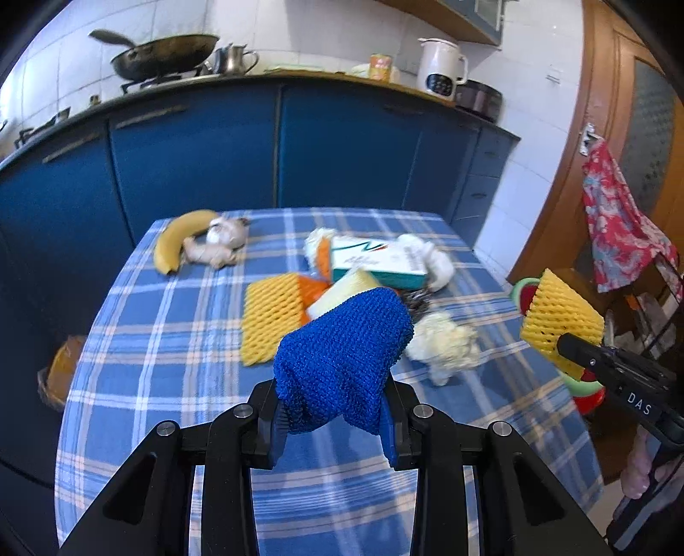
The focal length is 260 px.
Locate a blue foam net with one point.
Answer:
(342,351)

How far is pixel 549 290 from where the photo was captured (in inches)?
6.61

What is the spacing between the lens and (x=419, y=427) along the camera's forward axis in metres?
0.071

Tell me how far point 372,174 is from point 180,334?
698 mm

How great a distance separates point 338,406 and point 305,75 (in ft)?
2.066

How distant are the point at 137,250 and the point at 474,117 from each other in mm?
1135

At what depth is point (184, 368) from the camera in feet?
0.664

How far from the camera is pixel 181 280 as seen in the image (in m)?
0.283

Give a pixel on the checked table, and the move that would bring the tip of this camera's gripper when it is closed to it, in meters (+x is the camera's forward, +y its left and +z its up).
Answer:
(171, 385), offset (0.056, 0.143, -0.046)

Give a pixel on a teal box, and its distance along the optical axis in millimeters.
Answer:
(376, 261), 242 millimeters

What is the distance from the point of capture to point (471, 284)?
1.108ft

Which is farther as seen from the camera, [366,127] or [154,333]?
[366,127]

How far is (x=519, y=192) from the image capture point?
3.594 feet

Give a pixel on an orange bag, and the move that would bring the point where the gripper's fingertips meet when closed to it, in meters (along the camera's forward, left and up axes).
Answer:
(314, 287), offset (0.129, 0.021, 0.040)

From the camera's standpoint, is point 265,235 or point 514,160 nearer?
point 265,235

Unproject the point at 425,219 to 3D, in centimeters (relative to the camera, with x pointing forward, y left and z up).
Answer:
(47.5, -17.2, 14.0)

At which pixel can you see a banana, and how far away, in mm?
(175, 244), 299 mm

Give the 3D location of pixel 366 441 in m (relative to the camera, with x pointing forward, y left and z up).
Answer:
(0.178, -0.023, -0.114)

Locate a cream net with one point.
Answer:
(342, 291)

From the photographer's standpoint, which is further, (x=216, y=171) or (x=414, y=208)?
(x=414, y=208)

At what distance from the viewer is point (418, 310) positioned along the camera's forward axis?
0.263 m

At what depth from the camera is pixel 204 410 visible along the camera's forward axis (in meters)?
0.178

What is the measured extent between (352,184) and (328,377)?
2.366 feet
